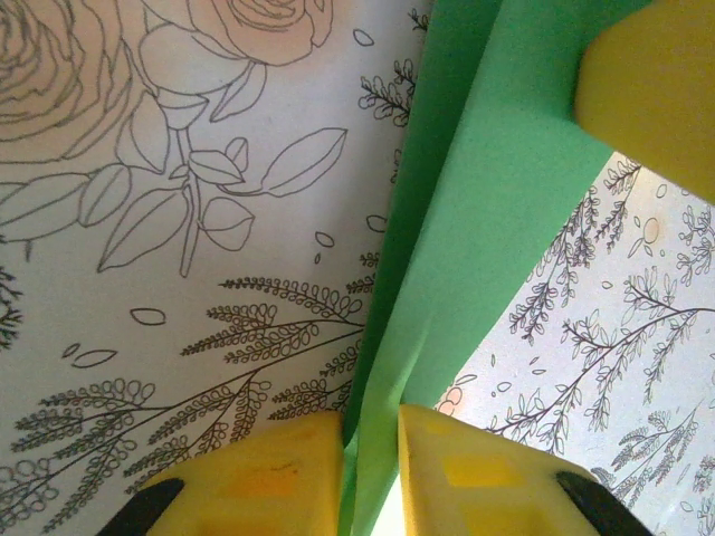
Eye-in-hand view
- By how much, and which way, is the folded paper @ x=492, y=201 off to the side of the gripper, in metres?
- right: 0.025 metres
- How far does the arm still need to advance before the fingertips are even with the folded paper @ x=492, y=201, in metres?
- 0.019 metres
